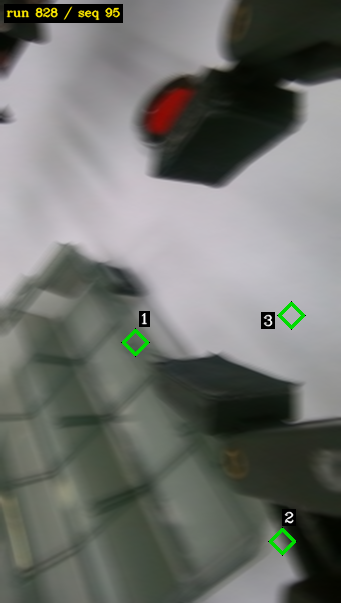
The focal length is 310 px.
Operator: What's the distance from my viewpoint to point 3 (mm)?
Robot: approx. 162 mm
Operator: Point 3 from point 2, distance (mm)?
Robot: approx. 105 mm
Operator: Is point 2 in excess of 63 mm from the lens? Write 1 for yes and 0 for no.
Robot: 1
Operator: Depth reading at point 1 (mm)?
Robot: approx. 167 mm
